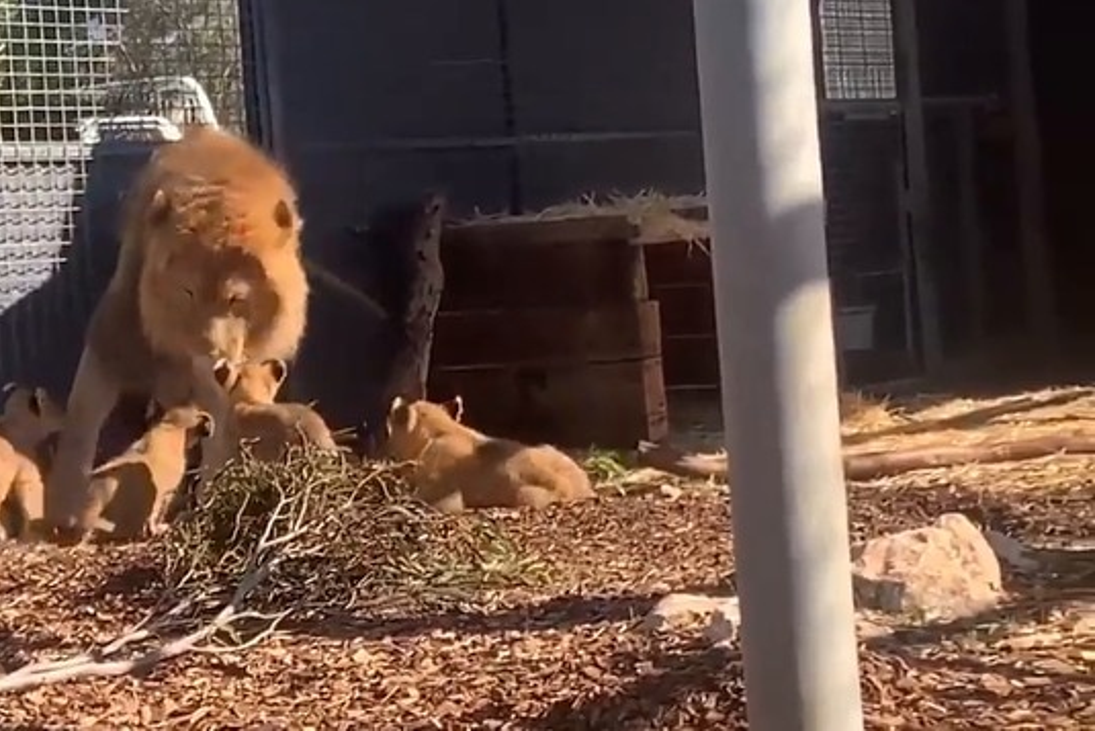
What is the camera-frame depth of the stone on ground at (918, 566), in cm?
440.2
